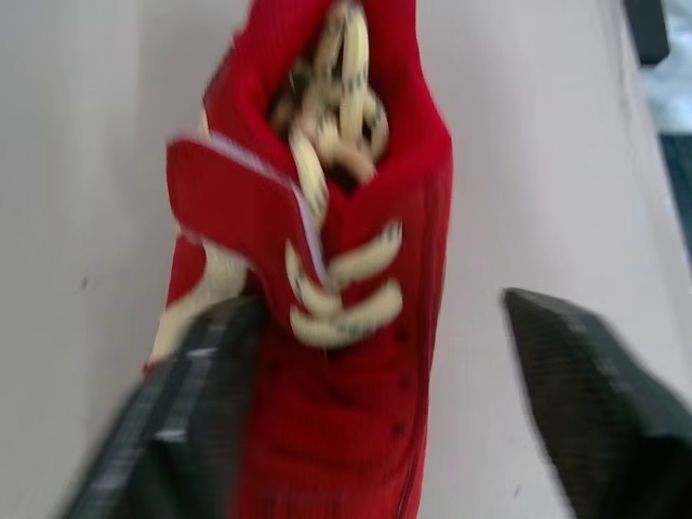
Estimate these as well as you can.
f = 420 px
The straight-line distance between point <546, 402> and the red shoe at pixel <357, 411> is 3.9 centimetres.
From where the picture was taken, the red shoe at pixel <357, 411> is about 9.5 centimetres away.
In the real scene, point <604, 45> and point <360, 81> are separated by 12.3 centimetres, point to point.
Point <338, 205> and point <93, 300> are 7.5 centimetres apart.
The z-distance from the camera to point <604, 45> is 16.1 centimetres.
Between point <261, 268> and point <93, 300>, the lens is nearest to point <261, 268>.
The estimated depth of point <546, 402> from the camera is 8.2 centimetres.
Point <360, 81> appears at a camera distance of 9.7 centimetres.
